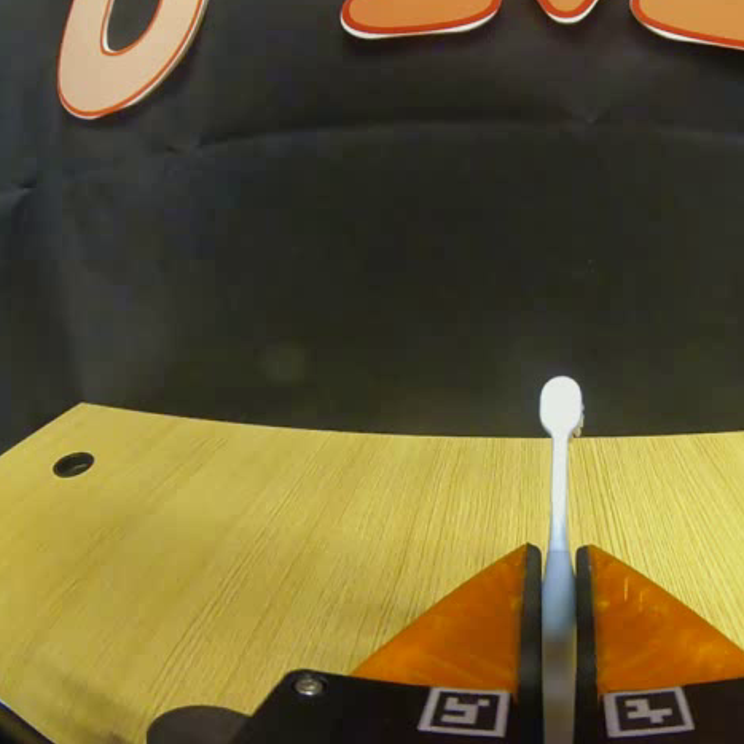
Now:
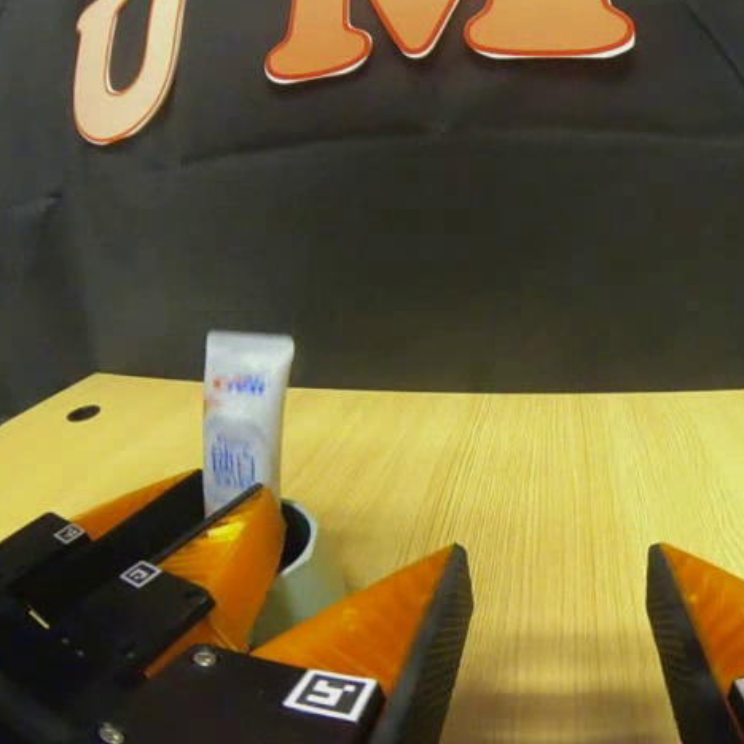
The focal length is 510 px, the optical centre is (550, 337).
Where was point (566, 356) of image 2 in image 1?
[699, 394]
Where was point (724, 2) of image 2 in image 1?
out of view
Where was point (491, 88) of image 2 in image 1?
[655, 76]
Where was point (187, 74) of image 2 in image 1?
[217, 25]
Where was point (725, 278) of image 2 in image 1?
out of view
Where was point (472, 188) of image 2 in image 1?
[623, 196]
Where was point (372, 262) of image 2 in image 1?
[477, 281]
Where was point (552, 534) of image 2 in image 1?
out of view
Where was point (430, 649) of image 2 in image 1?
on the gripper
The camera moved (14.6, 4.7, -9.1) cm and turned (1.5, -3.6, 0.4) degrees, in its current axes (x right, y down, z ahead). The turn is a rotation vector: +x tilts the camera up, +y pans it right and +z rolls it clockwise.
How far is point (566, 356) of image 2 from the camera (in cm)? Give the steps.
In image 1: (699, 394)
Lens distortion: too large to triangulate
Depth by eye ≈ 52.4 cm
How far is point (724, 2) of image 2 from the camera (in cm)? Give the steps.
In image 1: out of view, so can't triangulate
Depth by eye ≈ 34.7 cm
